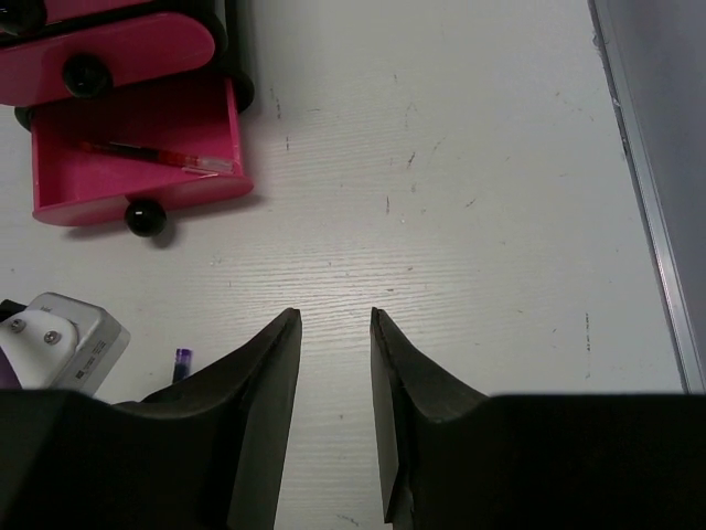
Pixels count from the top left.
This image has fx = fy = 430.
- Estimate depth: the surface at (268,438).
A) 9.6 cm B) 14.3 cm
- A) 9.6 cm
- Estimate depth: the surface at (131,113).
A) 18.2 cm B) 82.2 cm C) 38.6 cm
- C) 38.6 cm
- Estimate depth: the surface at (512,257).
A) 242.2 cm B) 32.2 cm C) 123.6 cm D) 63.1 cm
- B) 32.2 cm
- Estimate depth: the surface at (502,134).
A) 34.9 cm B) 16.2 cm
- A) 34.9 cm
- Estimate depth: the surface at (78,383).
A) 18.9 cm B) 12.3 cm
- A) 18.9 cm
